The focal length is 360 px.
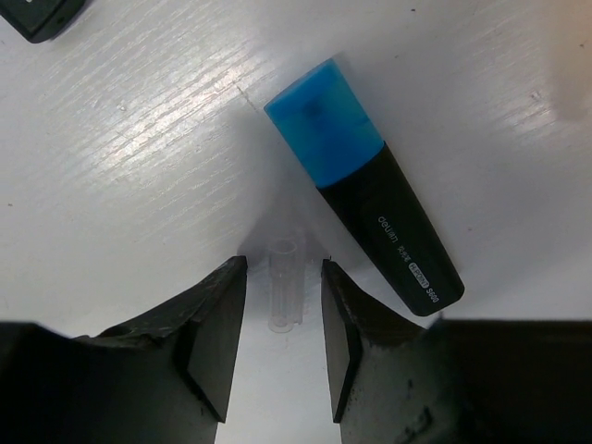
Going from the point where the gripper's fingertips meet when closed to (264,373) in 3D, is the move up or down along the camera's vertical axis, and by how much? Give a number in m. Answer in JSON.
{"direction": "down", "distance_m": 0.056}

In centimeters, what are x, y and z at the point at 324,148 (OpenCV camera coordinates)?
(0.9, -2.5, 11.6)

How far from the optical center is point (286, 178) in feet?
0.442

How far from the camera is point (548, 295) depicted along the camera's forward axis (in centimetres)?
15.9

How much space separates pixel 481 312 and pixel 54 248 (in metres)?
0.186

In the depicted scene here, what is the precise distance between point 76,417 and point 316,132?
0.094m

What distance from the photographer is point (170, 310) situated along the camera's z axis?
0.292 ft

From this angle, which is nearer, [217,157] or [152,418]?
[152,418]

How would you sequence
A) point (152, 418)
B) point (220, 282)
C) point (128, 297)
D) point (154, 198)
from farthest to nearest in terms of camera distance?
point (128, 297)
point (154, 198)
point (220, 282)
point (152, 418)

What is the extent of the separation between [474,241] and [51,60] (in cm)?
16.7

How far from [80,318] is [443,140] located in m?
0.171

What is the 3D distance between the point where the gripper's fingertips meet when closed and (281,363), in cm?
5.7

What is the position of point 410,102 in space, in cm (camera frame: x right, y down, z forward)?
(3.9, -4.2, 12.3)

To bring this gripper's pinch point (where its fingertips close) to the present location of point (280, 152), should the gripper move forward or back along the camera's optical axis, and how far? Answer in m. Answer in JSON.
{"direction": "back", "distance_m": 0.019}

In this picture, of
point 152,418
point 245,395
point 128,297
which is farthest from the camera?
point 245,395

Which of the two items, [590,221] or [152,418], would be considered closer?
[152,418]

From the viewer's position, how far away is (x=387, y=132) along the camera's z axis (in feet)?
0.419

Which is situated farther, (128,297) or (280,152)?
(128,297)

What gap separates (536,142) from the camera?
0.129m

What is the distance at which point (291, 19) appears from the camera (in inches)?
4.43

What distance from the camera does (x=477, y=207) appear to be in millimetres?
140

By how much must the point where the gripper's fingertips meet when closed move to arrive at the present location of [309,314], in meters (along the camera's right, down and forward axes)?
(0.012, 0.023, 0.013)

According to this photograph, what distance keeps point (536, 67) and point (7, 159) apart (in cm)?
18.8

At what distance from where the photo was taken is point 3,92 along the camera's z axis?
12.2 cm

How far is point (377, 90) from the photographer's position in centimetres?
12.1

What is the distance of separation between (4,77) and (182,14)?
0.064 m

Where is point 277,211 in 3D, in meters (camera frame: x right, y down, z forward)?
(-0.007, -0.005, 0.141)
